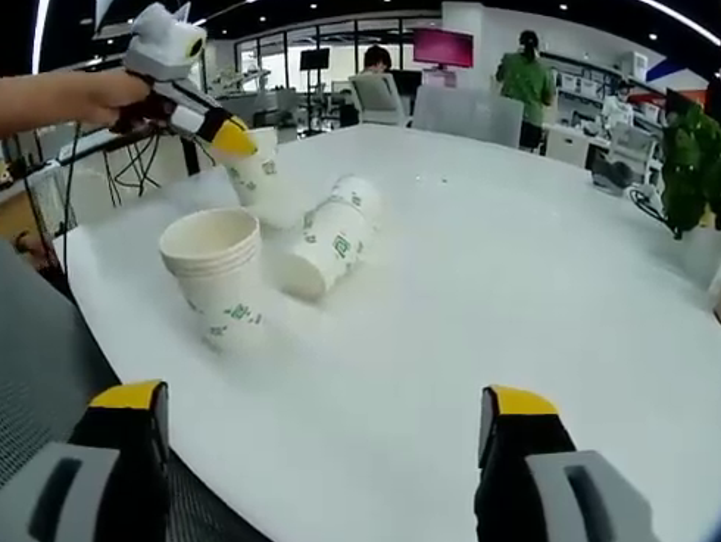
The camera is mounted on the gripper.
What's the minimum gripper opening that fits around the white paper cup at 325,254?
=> 0.056 m.
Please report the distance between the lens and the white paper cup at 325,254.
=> 0.273 m.
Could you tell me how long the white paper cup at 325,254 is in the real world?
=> 0.102 m.
